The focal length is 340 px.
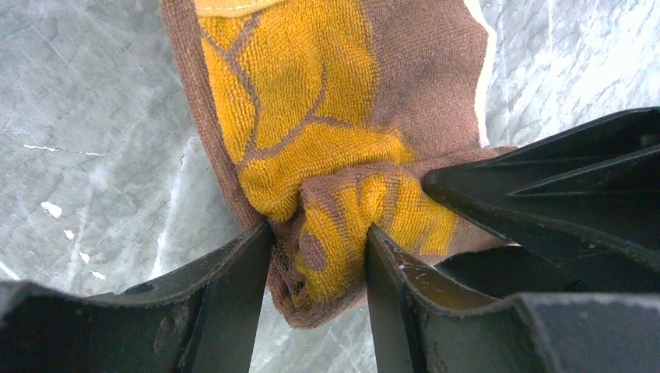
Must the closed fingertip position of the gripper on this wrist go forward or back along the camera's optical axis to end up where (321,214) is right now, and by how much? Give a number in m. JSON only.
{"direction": "back", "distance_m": 0.028}

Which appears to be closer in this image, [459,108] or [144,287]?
[144,287]

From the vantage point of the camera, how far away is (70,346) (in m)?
0.039

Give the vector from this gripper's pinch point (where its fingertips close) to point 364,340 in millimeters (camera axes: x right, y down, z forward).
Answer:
(27, 72, 48)

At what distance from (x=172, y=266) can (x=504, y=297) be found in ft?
0.456

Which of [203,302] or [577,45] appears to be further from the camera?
[577,45]

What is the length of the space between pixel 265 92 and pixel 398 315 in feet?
0.286

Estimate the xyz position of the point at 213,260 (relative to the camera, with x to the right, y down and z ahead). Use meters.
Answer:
(-0.033, 0.021, 0.096)

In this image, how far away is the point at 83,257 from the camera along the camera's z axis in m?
0.129

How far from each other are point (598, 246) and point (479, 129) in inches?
3.87

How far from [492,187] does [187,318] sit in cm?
11.0

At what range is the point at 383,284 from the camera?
0.093m

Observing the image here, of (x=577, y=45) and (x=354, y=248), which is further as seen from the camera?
(x=577, y=45)

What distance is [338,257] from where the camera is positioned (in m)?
0.123

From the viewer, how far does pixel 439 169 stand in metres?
0.144

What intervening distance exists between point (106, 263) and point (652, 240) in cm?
18.0

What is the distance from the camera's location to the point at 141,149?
0.128 meters

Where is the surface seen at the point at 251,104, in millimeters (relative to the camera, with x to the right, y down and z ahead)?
(-28, -30, 120)

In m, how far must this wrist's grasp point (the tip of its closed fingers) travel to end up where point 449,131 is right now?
0.079

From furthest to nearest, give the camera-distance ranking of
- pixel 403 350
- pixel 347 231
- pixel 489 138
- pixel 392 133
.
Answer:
pixel 489 138
pixel 392 133
pixel 347 231
pixel 403 350

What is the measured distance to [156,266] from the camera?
14.0 cm

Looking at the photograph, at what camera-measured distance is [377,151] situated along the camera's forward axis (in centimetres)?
14.3

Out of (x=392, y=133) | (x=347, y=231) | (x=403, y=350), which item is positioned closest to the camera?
(x=403, y=350)

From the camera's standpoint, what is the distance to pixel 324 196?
12.4 cm

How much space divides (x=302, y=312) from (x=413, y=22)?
128 mm

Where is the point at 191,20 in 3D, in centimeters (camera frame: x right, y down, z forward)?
(-4.5, -5.5, 10.9)

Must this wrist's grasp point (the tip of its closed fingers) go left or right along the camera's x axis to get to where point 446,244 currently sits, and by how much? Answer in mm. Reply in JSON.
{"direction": "right", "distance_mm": 58}
